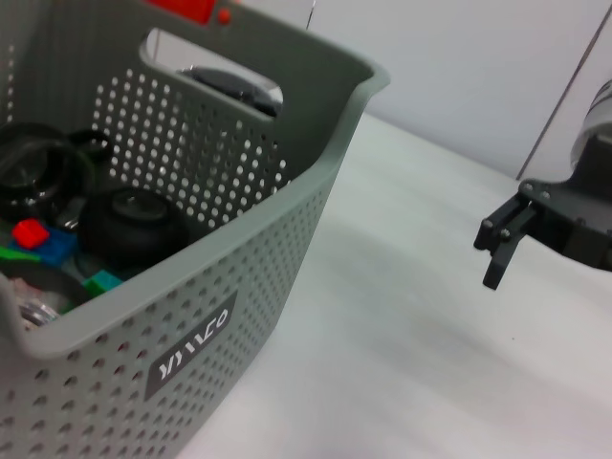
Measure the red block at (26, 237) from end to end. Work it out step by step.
Physical size ≈ 1.9 cm
Edge pixels: (19, 245), (40, 224)
Size in pixels = √((40 - 19)² + (245 - 224)²) = 30 px
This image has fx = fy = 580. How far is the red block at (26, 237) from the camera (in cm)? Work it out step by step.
Distance = focal length · physical size / size in pixels = 580 · 1.9 / 30 = 36.7 cm
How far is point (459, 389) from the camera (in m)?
0.416
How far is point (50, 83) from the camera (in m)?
0.422
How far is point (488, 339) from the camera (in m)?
0.479
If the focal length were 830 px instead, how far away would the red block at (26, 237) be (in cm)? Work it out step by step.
Distance = focal length · physical size / size in pixels = 830 · 1.9 / 30 = 52.6 cm
